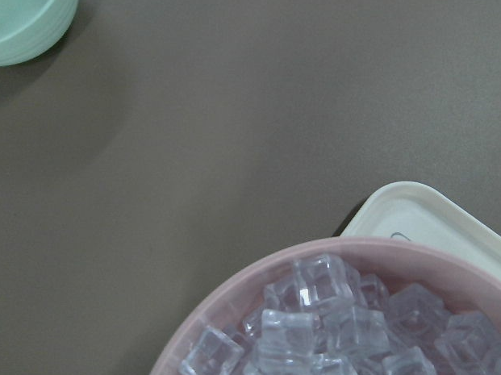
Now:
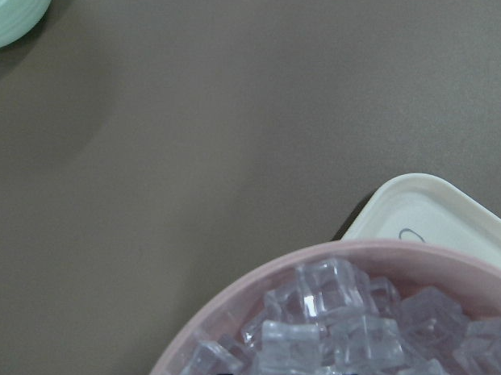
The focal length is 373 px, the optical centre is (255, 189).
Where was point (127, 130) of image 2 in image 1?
[140, 138]
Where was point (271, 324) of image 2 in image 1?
[270, 313]
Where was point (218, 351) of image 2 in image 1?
[222, 337]
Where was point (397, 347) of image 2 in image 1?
[383, 336]
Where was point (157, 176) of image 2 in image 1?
[167, 180]
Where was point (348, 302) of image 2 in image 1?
[338, 292]
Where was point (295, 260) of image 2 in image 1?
[292, 255]
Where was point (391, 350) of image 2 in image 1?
[378, 339]
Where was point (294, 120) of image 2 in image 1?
[295, 131]
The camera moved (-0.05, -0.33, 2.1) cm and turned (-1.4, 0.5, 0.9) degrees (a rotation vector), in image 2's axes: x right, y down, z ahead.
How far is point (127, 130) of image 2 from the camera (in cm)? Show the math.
Same point in image 1: (140, 138)
Lens distortion: small
Corrected for the turn = (140, 138) rotated by (1.4, -0.5, -0.9) degrees = (135, 130)
Parallax in x = 135 − 127 = 8 px, too small to triangulate
Depth by eye ≈ 26.4 cm
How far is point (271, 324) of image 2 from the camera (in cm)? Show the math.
Same point in image 1: (270, 313)
Lens distortion: small
Corrected for the turn = (270, 313) rotated by (1.4, -0.5, -0.9) degrees = (268, 303)
Parallax in y = 303 − 324 = -21 px
Pixels from centre = 303 − 189 = 114 px
Depth = (focal length × move down − pixels from centre × move ahead) ÷ parallax = (373 × (-0.33) − 114 × 2.1) ÷ (-21) = (-123.09 − 239.4) ÷ (-21) = -362.49 ÷ (-21) = 17.3 cm
